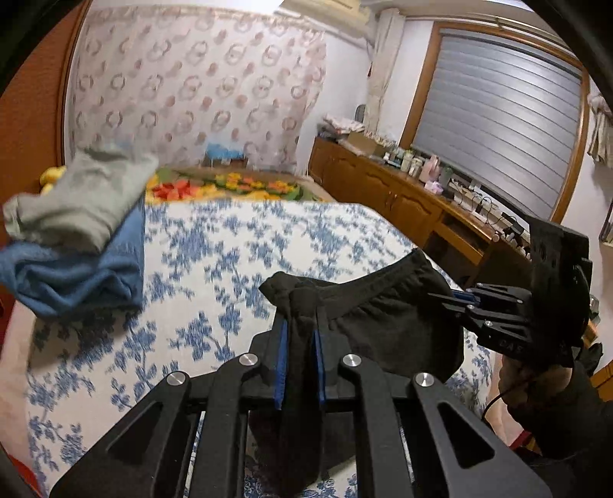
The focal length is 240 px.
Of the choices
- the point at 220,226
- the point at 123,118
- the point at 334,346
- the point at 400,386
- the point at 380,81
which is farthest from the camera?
the point at 380,81

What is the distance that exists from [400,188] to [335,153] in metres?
0.784

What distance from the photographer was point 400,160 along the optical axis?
1778mm

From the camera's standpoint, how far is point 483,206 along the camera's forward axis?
129.0cm

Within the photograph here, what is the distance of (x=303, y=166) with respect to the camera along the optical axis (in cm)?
231.5

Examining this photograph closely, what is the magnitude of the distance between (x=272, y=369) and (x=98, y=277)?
0.172 m

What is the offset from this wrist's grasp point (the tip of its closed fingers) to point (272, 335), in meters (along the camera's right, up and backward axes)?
(-0.011, 0.003, 0.036)

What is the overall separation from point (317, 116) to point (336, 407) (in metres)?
2.441

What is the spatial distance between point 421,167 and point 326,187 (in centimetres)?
89.8

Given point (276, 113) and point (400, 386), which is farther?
point (276, 113)

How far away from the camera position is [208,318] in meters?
0.222

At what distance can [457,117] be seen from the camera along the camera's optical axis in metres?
1.346

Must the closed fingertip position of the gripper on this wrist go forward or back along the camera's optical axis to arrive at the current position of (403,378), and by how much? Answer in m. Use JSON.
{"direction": "back", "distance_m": 0.061}

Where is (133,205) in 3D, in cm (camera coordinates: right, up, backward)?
(-18.8, 5.9, -21.5)

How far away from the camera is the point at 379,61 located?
5.255 feet

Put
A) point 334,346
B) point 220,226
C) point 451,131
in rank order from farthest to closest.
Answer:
point 451,131 > point 220,226 > point 334,346

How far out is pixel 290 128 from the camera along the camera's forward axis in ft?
6.485

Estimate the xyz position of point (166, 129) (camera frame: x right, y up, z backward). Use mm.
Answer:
(-1081, 1038, -1480)

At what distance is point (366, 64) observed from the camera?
1805 mm

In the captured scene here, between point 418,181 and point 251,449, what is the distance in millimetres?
1883

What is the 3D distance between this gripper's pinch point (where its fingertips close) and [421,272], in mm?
120

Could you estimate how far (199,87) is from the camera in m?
1.398

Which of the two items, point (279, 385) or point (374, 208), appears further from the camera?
point (374, 208)

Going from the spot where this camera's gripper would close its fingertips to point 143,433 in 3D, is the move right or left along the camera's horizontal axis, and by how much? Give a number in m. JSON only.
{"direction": "left", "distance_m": 0.045}

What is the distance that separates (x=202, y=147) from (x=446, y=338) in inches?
82.44

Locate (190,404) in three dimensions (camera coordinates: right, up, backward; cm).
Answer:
(-3.6, -4.8, -6.1)

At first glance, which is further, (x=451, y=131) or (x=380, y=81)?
(x=380, y=81)
